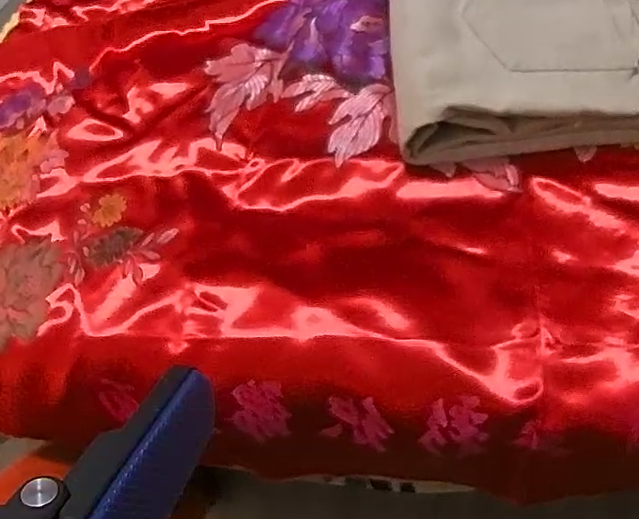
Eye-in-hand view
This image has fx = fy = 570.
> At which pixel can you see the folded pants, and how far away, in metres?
column 566, row 53, 0.341m
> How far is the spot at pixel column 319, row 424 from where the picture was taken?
0.288m
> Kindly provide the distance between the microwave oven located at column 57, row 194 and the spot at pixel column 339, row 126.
not in this picture
